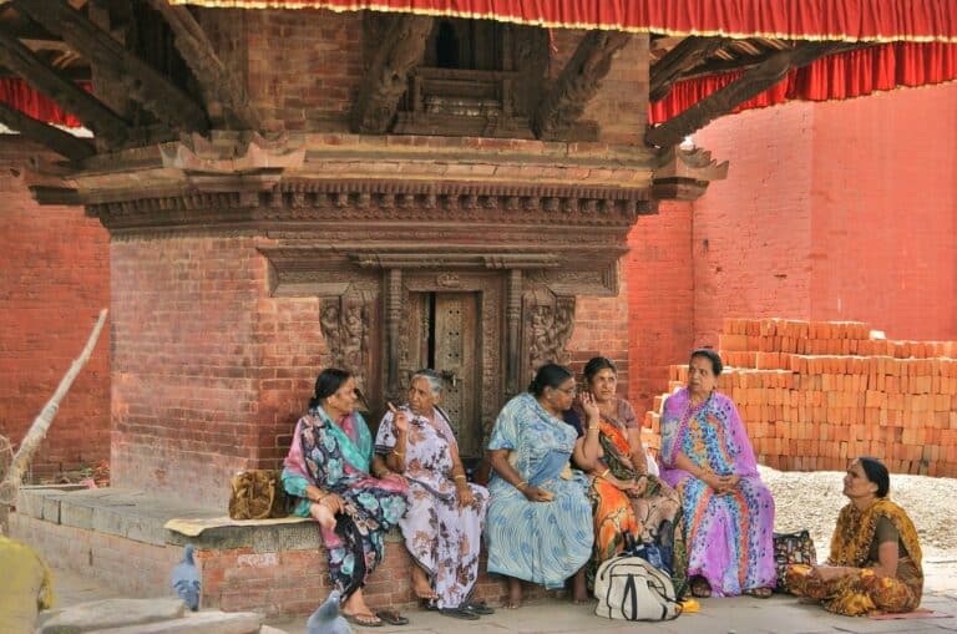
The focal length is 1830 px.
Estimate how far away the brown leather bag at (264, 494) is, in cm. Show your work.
Endpoints: (228, 501), (293, 501)
Actual size: about 36.4 cm
Size in pixels = 293 - 228 = 65 px
Distance from the camera = focal length * actual size / size in pixels = 1830 * 36.4 / 65 = 1024.8 cm
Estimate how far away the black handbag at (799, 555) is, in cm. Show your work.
Endpoints: (786, 532), (786, 592)
Actual size: about 36.5 cm
Size in pixels = 592 - 532 = 60 px
Distance from the camera = focal length * actual size / size in pixels = 1830 * 36.5 / 60 = 1113.2 cm
